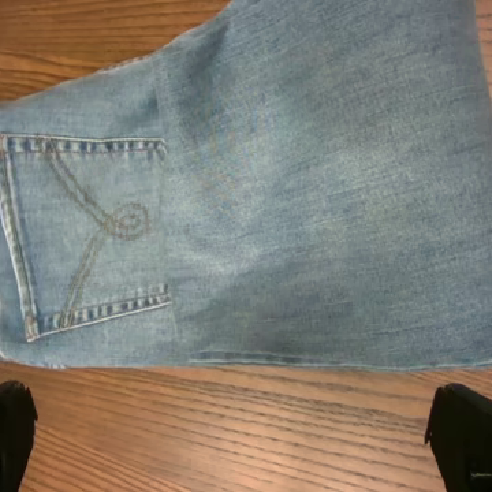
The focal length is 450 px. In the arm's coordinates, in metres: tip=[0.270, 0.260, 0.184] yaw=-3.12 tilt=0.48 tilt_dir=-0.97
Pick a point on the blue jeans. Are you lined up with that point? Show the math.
Blue jeans: pixel (237, 207)
Spot straight below the gripper: (314, 292)
Gap right in the image ≈ -0.048 m
Gap up in the image ≈ 0.052 m
Image right, in the arm's axes = (cos(yaw), sin(yaw)) = (cos(-3.12), sin(-3.12)) = (-1.000, -0.022)
Image up, in the arm's axes = (-sin(yaw), cos(yaw)) = (0.022, -1.000)
Move = gap right × image right + gap up × image up = -0.048 × (-1.000, -0.022) + 0.052 × (0.022, -1.000) = (0.049, -0.051) m
Goal = tip + move = (0.270, 0.260) + (0.049, -0.051) = (0.319, 0.209) m
Distance to move = √(0.049² + (-0.051)²) = 0.071 m
Lined up (within 0.02 m)? 0.071 ≥ 0.02, so no
